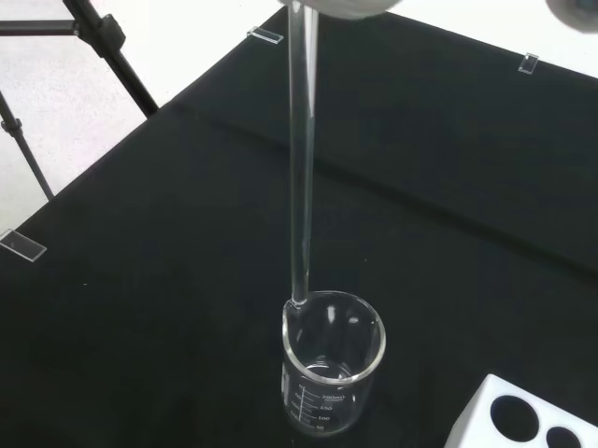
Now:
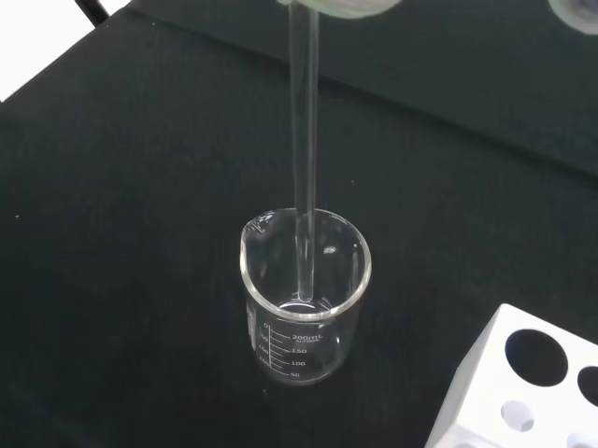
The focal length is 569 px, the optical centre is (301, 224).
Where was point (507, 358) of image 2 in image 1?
[492, 419]
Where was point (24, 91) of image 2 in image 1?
[89, 174]
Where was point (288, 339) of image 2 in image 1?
[318, 398]
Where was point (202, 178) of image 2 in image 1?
[239, 254]
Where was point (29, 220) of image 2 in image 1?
[96, 288]
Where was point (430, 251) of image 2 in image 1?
[431, 323]
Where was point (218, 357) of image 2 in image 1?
[254, 410]
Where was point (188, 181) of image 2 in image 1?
[227, 256]
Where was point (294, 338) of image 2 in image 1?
[323, 397]
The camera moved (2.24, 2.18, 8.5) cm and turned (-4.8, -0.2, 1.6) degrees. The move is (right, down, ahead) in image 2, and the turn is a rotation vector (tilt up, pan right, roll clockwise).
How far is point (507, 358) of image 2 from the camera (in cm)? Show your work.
In image 1: (492, 419)
Lens distortion: small
Corrected for the turn = (492, 419) rotated by (4.8, 0.2, -1.6) degrees = (494, 362)
Disparity in x = 494 − 507 = -13 px
Pixels from centre = 494 − 301 = 193 px
Depth = (focal length × move right − pixels from centre × move ahead) / disparity = (569 × 2.24 − 193 × 8.5) / (-13) = (1274.56 − 1640.5) / (-13) = -365.94 / (-13) = 28.1 cm
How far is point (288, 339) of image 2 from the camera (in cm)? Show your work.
In image 1: (318, 398)
Lens distortion: small
Corrected for the turn = (318, 398) rotated by (4.8, 0.2, -1.6) degrees = (324, 347)
Disparity in x = 324 − 288 = 36 px
Pixels from centre = 324 − 301 = 23 px
Depth = (focal length × move right − pixels from centre × move ahead) / disparity = (569 × 2.24 − 23 × 8.5) / 36 = (1274.56 − 195.5) / 36 = 1079.06 / 36 = 30.0 cm
